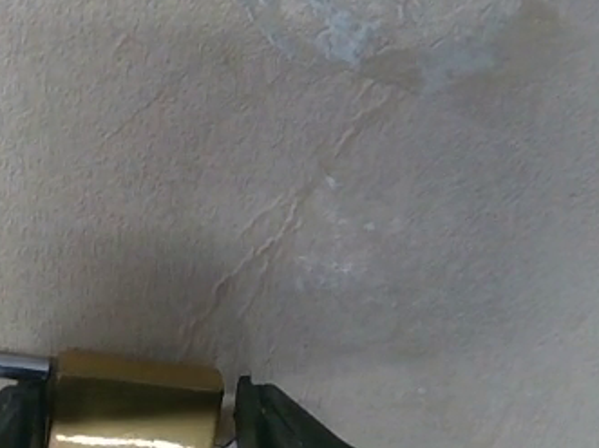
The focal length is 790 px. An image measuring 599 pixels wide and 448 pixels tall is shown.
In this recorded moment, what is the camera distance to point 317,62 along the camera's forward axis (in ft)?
0.44

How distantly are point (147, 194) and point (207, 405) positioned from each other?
4.2 centimetres

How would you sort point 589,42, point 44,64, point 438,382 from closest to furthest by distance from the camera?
point 44,64 → point 589,42 → point 438,382

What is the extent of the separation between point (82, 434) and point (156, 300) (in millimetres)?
28

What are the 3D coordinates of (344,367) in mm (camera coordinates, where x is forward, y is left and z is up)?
(162, -8, -29)

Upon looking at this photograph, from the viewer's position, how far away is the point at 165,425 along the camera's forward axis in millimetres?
144

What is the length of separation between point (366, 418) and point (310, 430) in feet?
0.20

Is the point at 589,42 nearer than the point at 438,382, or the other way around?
the point at 589,42

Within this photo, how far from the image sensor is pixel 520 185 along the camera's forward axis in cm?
15.3

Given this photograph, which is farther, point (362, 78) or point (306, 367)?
point (306, 367)

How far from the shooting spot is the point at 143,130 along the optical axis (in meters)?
0.13

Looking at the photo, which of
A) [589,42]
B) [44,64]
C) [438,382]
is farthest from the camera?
[438,382]

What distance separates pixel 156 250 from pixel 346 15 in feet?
0.17

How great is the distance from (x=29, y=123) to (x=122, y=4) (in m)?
0.03

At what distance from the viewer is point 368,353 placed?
0.531 feet

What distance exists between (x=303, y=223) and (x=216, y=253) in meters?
0.02

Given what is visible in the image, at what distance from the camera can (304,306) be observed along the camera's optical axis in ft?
0.50

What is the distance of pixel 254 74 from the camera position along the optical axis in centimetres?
13.2

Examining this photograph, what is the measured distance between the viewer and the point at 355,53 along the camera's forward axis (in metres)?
0.14

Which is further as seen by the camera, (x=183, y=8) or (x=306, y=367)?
(x=306, y=367)

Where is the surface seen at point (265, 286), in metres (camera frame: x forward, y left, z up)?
(0.149, 0.007, -0.012)

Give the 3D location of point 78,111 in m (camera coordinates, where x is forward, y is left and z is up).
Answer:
(0.127, 0.037, 0.019)

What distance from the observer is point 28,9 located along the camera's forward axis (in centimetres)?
11.8
